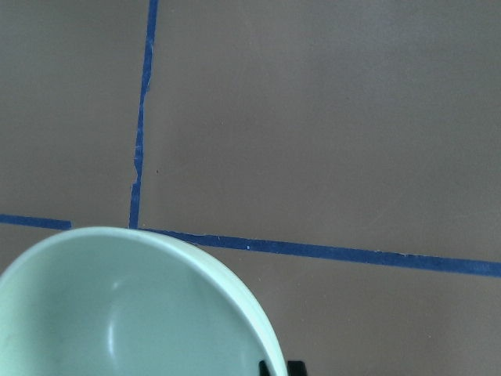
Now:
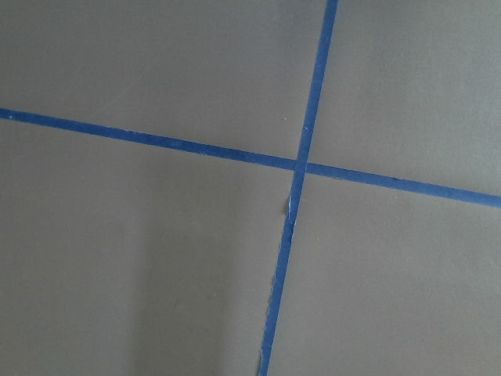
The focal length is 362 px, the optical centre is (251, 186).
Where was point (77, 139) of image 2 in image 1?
[336, 269]
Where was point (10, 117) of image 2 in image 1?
[247, 247]
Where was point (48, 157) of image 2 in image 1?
[300, 294]
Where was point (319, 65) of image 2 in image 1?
out of view
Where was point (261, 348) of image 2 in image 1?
out of view
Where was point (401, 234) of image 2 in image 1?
out of view
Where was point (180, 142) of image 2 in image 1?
[488, 266]
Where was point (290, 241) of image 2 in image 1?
out of view
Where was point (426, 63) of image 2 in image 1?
out of view
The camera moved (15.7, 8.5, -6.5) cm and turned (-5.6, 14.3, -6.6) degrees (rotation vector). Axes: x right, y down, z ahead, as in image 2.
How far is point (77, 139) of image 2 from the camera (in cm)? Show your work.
Same point in image 1: (336, 269)
Lens distortion: small
Without the rotation = (336, 269) rotated by (5.6, -14.3, 6.6) degrees = (236, 235)
Disparity in x = 236 − 77 = 159 px
Pixels from centre = 236 − 251 = -15 px
Depth = (focal length × move right − pixels from centre × move ahead) / disparity = (362 × 15.7 − (-15) × (-6.5)) / 159 = (5683.4 − 97.5) / 159 = 5585.9 / 159 = 35.1 cm
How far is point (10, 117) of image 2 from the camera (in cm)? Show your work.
Same point in image 1: (247, 247)
Lens distortion: small
Without the rotation = (247, 247) rotated by (5.6, -14.3, 6.6) degrees = (150, 206)
Disparity in x = 150 − 10 = 140 px
Pixels from centre = 150 − 251 = -101 px
Depth = (focal length × move right − pixels from centre × move ahead) / disparity = (362 × 15.7 − (-101) × (-6.5)) / 140 = (5683.4 − 656.5) / 140 = 5026.9 / 140 = 35.9 cm
